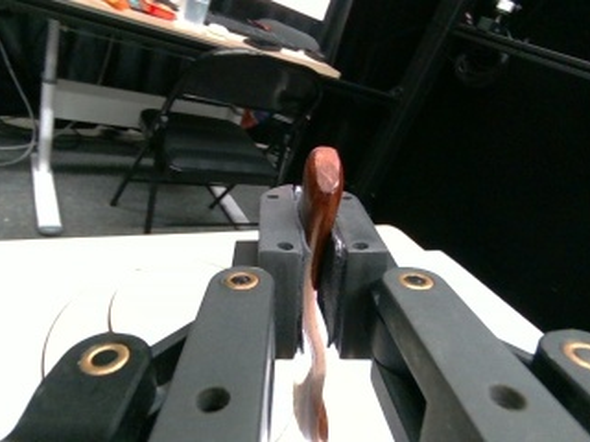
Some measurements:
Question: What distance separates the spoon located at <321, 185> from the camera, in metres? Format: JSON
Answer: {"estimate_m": 0.09}

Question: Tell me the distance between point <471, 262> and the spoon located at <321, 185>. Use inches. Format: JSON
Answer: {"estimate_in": 52}

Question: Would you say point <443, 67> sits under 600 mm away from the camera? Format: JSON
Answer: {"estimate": false}

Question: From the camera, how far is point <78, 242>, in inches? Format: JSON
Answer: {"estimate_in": 16}

